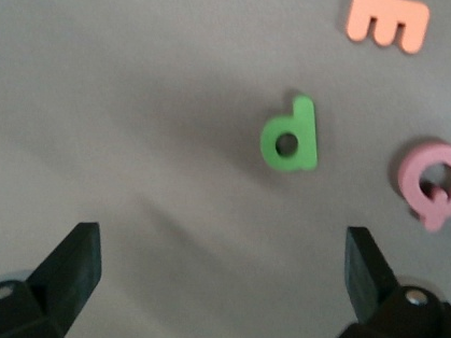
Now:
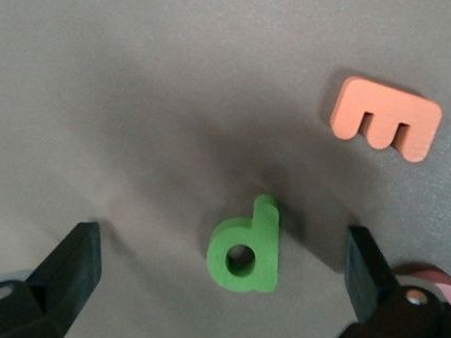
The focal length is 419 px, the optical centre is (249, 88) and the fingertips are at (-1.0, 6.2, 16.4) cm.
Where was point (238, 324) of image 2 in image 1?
[289, 201]
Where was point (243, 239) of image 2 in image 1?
[287, 127]
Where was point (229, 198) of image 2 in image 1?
[272, 101]
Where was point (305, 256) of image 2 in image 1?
[337, 140]
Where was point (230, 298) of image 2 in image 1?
[282, 179]
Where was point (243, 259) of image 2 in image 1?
[289, 145]
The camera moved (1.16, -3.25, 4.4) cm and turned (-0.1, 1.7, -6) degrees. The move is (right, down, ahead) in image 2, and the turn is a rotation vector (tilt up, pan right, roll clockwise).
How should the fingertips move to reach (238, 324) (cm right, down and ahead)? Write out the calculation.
In image 1: (289, 201)
Lens distortion: small
Corrected for the turn = (289, 201) rotated by (0.1, -1.7, 6) degrees = (265, 203)
Disparity in y = 203 - 324 = -121 px
Pixels from centre = 203 - 88 = 115 px
Depth = (focal length * move down - pixels from centre * move ahead) / disparity = (419 * (-3.25) - 115 * 4.4) / (-121) = (-1361.75 - 506) / (-121) = -1867.75 / (-121) = 15.4 cm
Right of the camera = (x - centre x) * depth / focal length = (238 - 249) * 15.4 / 419 = -0.4 cm
Down from the camera = (y - centre y) * depth / focal length = (324 - 88) * 15.4 / 419 = 8.7 cm
From the fingertips = (right, down, depth) - fingertips = (-0.4, 8.7, 15.4) - (-1.0, 6.2, 16.4) = (0.6, 2.5, -1.0) cm
Between the fingers? no
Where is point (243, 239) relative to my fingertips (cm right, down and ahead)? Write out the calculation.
In image 1: (287, 127)
Lens distortion: small
Corrected for the turn = (287, 127) rotated by (0.1, -1.7, 6) degrees = (270, 129)
Disparity in y = 129 - 239 = -110 px
Pixels from centre = 129 - 88 = 41 px
Depth = (focal length * move down - pixels from centre * move ahead) / disparity = (419 * (-3.25) - 41 * 4.4) / (-110) = (-1361.75 - 180.4) / (-110) = -1542.15 / (-110) = 14.0 cm
Right of the camera = (x - centre x) * depth / focal length = (243 - 249) * 14.0 / 419 = -0.2 cm
Down from the camera = (y - centre y) * depth / focal length = (239 - 88) * 14.0 / 419 = 5.0 cm
From the fingertips = (right, down, depth) - fingertips = (-0.2, 5.0, 14.0) - (-1.0, 6.2, 16.4) = (0.8, -1.2, -2.4) cm
Between the fingers? maybe
